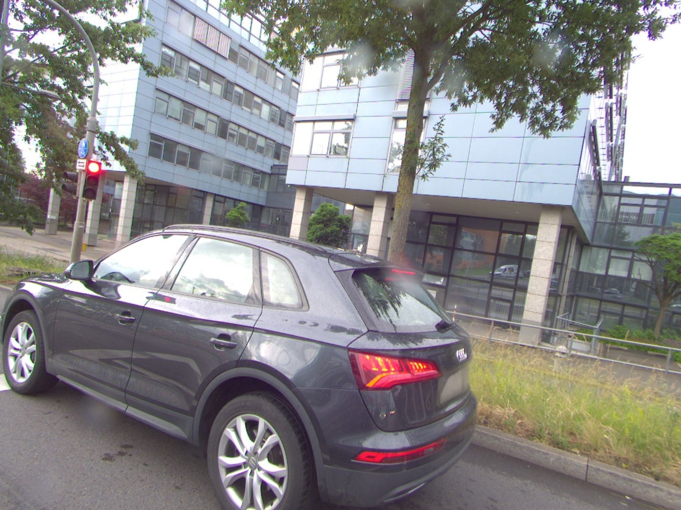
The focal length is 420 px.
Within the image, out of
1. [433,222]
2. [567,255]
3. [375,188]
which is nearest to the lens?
[375,188]

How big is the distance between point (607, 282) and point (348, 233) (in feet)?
58.3

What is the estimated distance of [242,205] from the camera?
3640 centimetres

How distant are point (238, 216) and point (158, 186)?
1009cm

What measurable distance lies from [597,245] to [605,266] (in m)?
1.44

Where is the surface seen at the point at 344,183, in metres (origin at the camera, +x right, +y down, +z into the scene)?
(0.21, -3.39, 20.94)

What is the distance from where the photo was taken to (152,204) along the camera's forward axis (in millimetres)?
40487

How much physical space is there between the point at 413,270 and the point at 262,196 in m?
42.5

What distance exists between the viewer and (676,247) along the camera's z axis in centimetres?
1764

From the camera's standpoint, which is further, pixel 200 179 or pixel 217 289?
pixel 200 179

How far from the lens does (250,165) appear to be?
41.9m

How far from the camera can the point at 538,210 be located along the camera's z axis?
17691mm

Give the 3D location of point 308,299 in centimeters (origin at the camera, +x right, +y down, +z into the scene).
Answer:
(-19, 25, 241)

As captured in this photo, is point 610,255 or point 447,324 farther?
point 610,255

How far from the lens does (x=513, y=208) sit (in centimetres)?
1839

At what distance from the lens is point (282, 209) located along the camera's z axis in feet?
142

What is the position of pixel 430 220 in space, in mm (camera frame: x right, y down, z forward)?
(5380, -1967, 25079)

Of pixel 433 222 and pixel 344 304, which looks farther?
pixel 433 222

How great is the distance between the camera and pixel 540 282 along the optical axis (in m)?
16.3

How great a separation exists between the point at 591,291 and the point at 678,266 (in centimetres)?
1024

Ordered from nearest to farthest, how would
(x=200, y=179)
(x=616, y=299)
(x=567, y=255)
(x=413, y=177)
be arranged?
(x=413, y=177)
(x=567, y=255)
(x=616, y=299)
(x=200, y=179)

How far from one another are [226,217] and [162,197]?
8.18 m

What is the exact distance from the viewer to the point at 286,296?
2.58 meters
